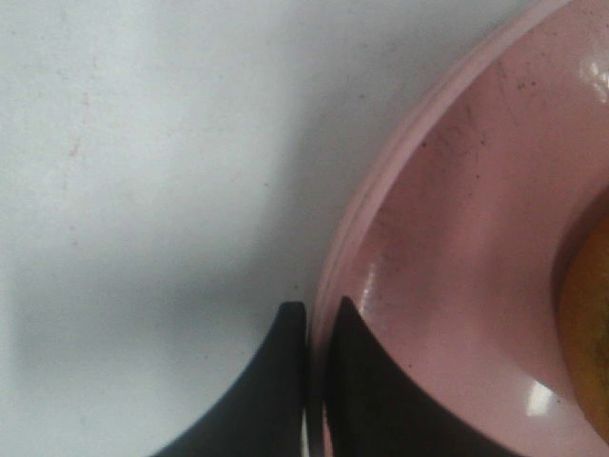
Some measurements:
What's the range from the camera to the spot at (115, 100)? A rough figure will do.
roughly 11 centimeters
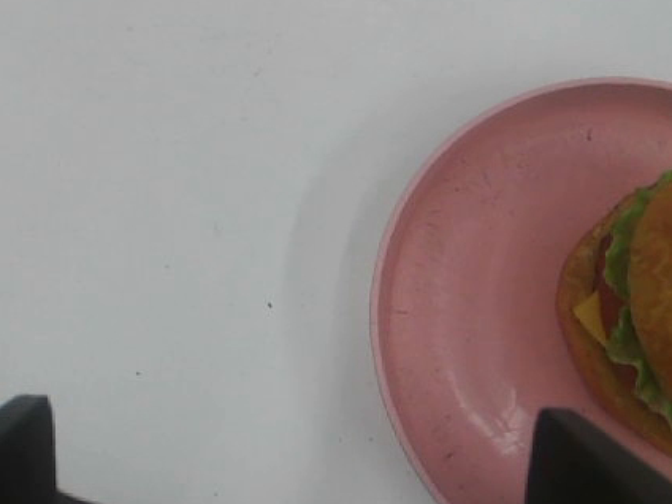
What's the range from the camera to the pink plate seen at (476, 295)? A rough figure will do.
roughly 32 centimeters
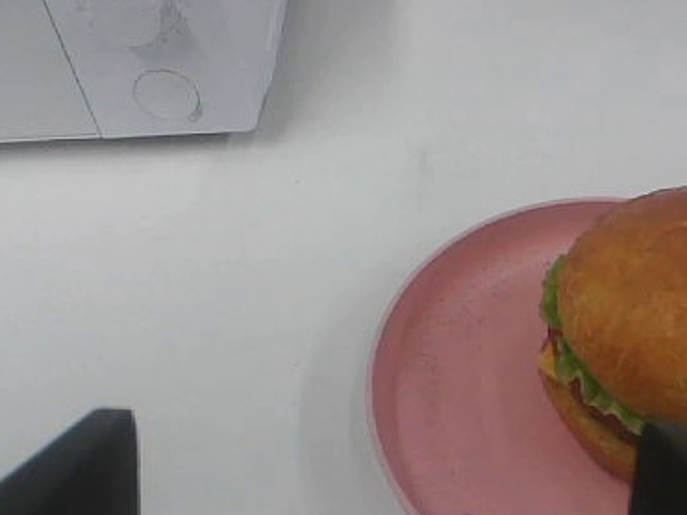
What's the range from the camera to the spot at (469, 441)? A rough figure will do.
roughly 40 centimeters
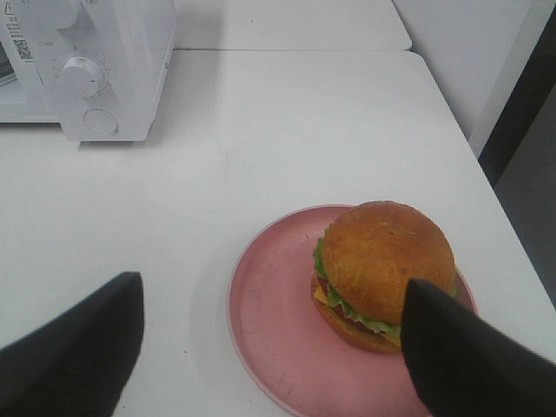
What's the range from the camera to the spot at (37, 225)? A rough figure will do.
roughly 45 centimeters
